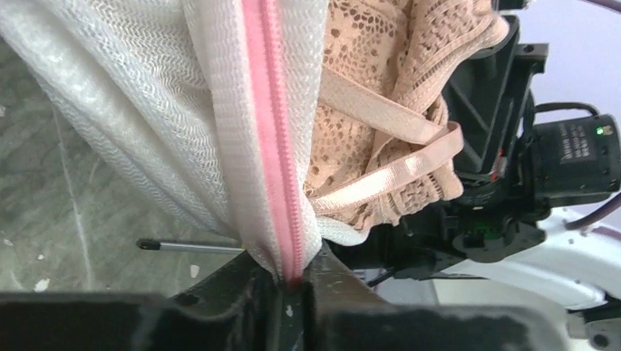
Does the surface at (222, 31) appear deeper in the image than the surface at (122, 260)? Write 1 for yes and 0 for no.
0
Could you check which is nearer to the camera, the surface at (281, 30) or the surface at (337, 226)?
The surface at (281, 30).
What's the distance between the surface at (250, 128) and the surface at (281, 30) (centimeters)? Roughly is fine.
2 centimeters.
which one closer to camera, the surface at (250, 128) or the surface at (50, 255)?
The surface at (250, 128).
Give the depth of the surface at (99, 59) relative to the camera. Give it in centimeters. Roughly is fine.
8 centimeters.
What's the length of the vector from the surface at (222, 31) to the surface at (337, 226) (centimeters)? Roughly is fine.
7 centimeters.
Give the 3D distance separating the surface at (99, 59) and the surface at (122, 260). Give it in centimeters. Roughly is fine.
20 centimeters.
